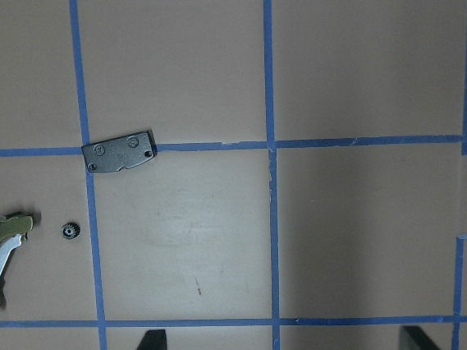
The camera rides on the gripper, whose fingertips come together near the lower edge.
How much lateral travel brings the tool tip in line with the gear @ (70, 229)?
25.3 centimeters left
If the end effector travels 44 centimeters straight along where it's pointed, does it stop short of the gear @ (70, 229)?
No
